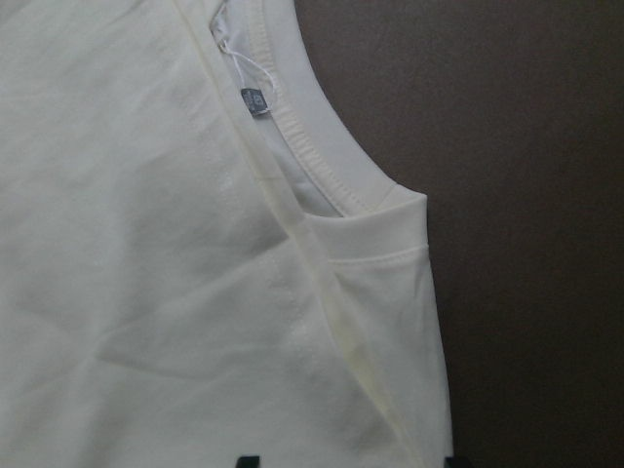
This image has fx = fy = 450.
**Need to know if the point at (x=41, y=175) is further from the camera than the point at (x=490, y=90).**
yes

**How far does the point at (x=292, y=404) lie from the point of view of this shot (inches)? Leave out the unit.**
7.8

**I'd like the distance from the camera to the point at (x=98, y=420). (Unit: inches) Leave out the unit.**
8.4

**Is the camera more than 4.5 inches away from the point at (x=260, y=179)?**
yes

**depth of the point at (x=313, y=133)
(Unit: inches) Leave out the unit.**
8.6

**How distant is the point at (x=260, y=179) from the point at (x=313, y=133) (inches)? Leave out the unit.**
1.3

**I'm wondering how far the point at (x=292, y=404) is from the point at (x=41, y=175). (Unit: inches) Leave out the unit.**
7.2

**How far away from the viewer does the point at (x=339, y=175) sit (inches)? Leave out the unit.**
8.3

